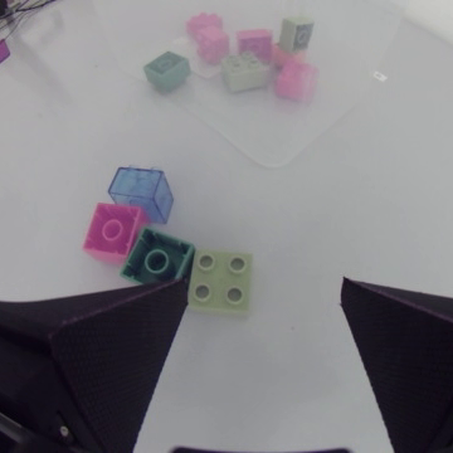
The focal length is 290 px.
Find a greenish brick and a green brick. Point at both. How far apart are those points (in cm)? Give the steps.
Greenish brick: pixel (160, 257), depth ≈ 14.6 cm
Green brick: pixel (219, 293), depth ≈ 13.7 cm
Difference across the image ≈ 3.8 cm
Depth difference = 14.6 - 13.7 = 0.9 cm
Total distance = sqrt(difference across the image^2 + depth difference^2) = sqrt(3.8^2 + 0.9^2) = 3.9 cm
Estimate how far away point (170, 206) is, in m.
0.18
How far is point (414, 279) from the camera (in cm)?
16.6
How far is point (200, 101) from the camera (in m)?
0.23
